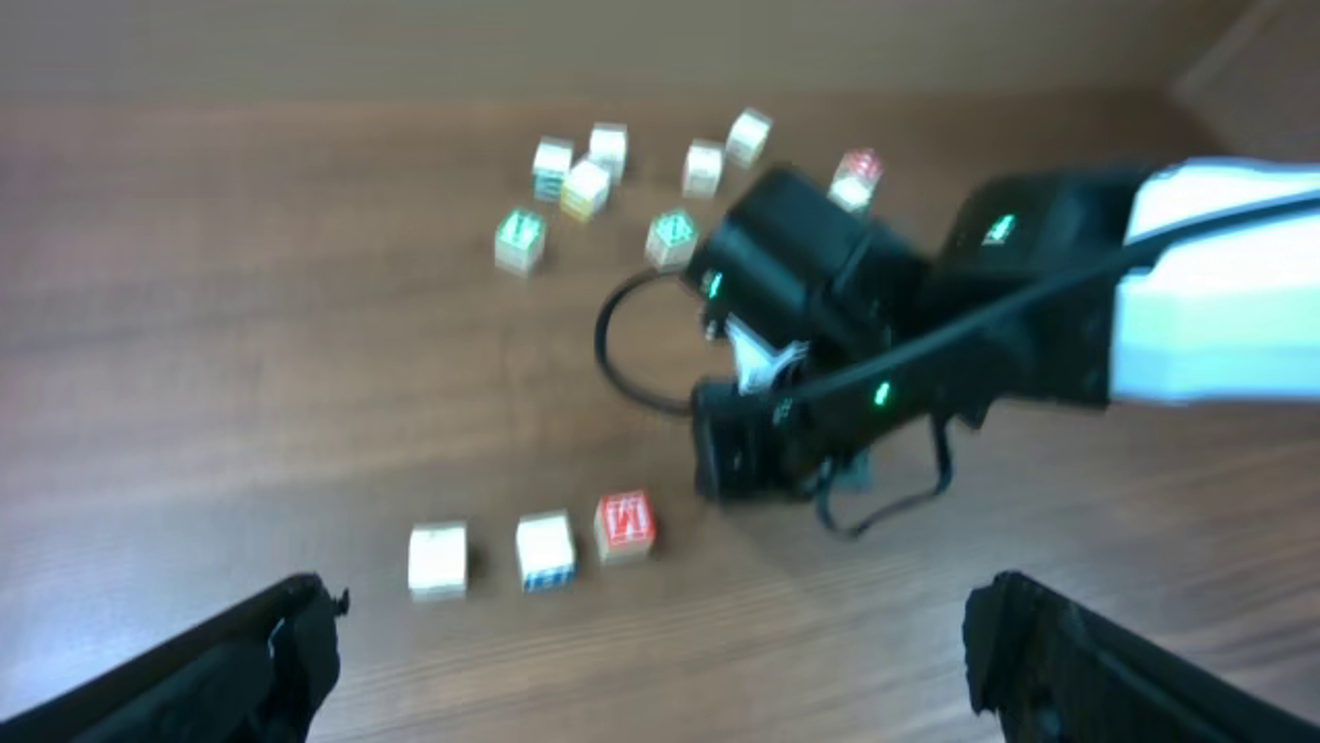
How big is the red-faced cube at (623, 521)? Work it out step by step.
Actual size ≈ 4.3 cm
Edges: (620, 493), (629, 558)
Size in the image = √((629 - 620)² + (558 - 493)²) = 66 px
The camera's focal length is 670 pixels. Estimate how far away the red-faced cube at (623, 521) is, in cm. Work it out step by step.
Distance from the camera = focal length × actual size / size in the image = 670 × 4.3 / 66 = 43.7 cm
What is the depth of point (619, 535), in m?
0.41
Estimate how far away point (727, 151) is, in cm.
66.7
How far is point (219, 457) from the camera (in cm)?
41.6
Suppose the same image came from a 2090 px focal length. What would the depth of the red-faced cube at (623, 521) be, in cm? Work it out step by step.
Distance from the camera = focal length × actual size / size in the image = 2090 × 4.3 / 66 = 136.2 cm
